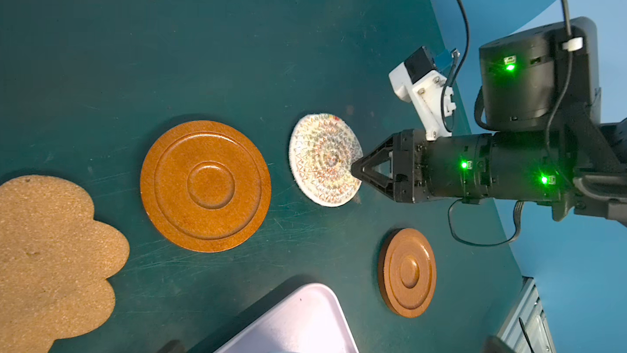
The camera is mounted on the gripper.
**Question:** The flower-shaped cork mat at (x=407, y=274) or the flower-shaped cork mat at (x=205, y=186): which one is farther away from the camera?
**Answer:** the flower-shaped cork mat at (x=407, y=274)

